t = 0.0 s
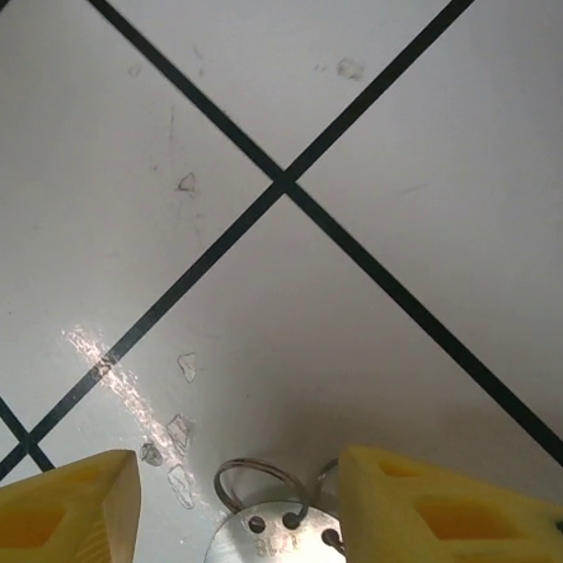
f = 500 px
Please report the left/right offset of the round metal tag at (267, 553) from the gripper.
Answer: 0.8 cm to the right
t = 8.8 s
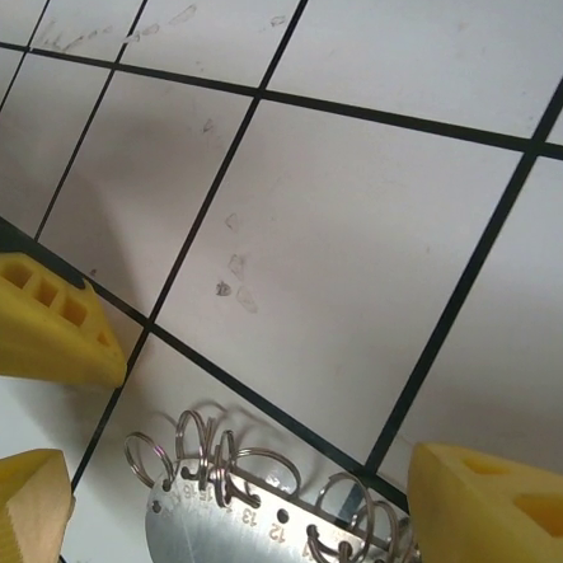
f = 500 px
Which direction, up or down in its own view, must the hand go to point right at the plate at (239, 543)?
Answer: down
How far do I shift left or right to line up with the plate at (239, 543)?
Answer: 0.2 cm to the right
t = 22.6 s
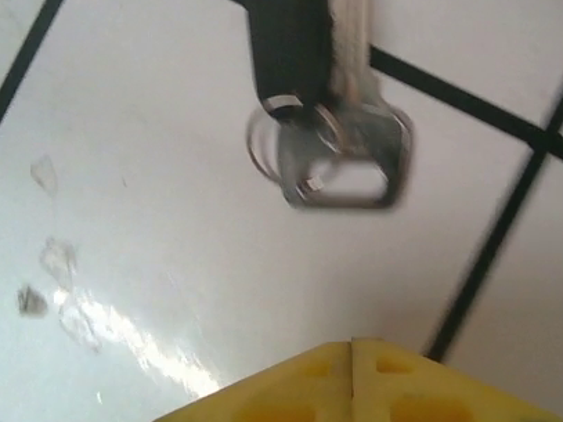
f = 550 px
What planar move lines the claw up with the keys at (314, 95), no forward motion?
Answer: 0.7 cm to the left, then 4.1 cm up
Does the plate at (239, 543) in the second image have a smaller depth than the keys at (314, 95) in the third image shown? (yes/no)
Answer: no
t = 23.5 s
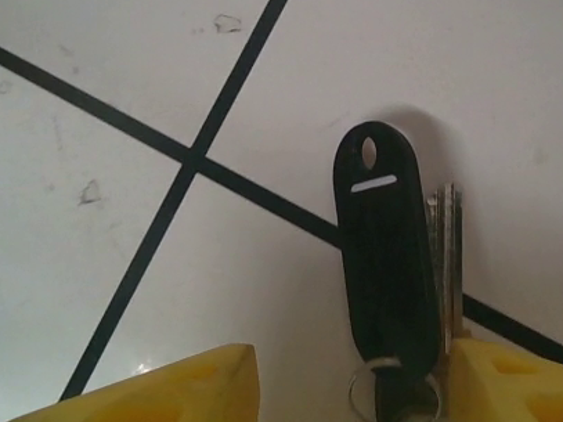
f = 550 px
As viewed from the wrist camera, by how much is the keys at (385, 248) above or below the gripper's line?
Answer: 1.4 cm up
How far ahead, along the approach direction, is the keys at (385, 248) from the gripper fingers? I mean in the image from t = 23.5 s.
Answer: 1.7 cm
